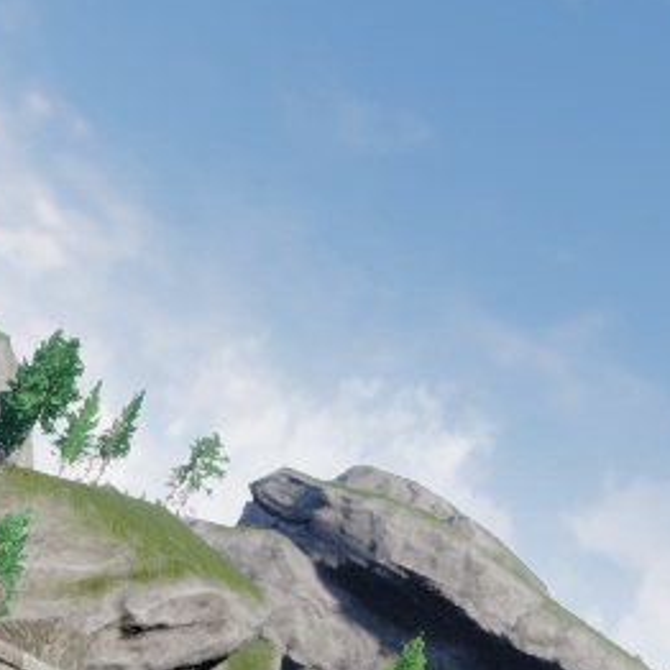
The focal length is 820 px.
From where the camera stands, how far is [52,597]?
43.5 meters

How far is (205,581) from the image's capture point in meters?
51.5

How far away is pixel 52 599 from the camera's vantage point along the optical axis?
4332cm

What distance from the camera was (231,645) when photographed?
52.7 meters

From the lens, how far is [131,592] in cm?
4608

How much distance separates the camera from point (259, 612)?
182ft

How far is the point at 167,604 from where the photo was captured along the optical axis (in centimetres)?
4685

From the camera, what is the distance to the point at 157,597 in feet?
152

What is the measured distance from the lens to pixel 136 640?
45.5 m
